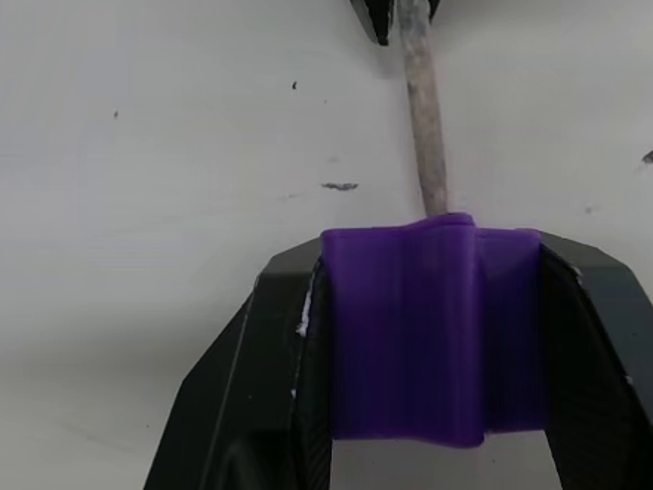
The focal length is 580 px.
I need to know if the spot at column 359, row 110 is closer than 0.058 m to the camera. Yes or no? no
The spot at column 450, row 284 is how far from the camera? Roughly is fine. roughly 7 cm
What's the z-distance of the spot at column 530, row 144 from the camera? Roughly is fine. roughly 10 cm
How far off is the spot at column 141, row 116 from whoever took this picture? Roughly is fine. roughly 11 cm
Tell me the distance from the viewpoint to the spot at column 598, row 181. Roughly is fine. roughly 10 cm
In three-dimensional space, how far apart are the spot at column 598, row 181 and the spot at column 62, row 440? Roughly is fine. roughly 10 cm
